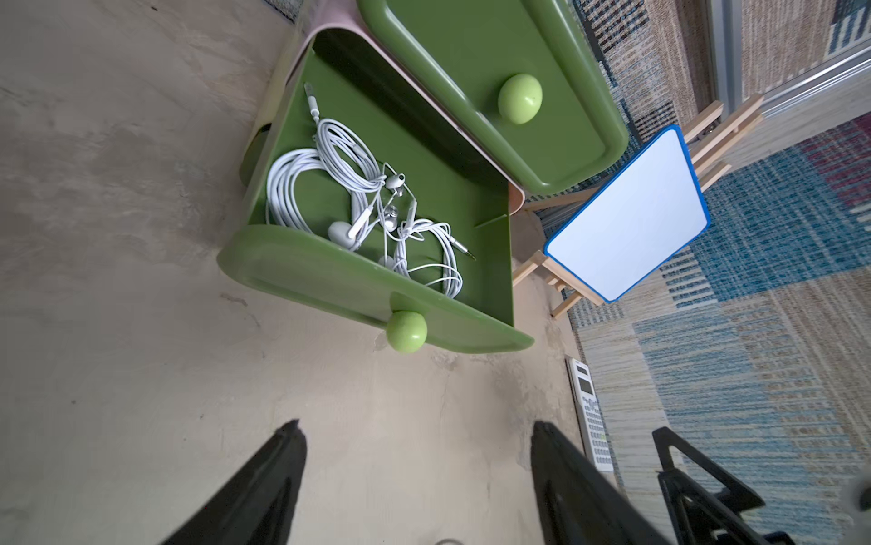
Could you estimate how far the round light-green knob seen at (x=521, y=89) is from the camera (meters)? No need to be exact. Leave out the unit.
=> 0.16
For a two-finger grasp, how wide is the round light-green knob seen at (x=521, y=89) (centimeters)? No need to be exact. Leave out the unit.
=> 2
